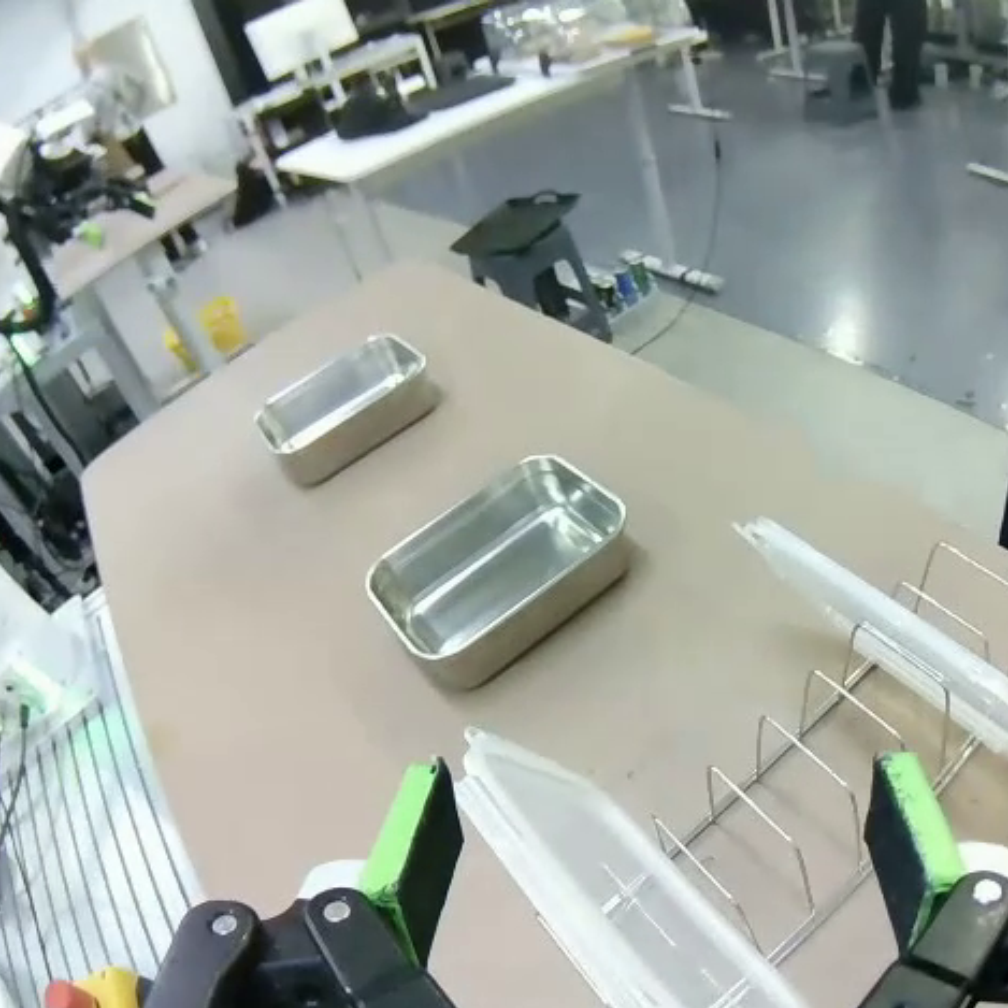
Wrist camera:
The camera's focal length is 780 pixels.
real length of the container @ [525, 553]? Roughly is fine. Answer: 20 centimetres.
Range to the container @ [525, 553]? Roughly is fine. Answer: 63 centimetres.
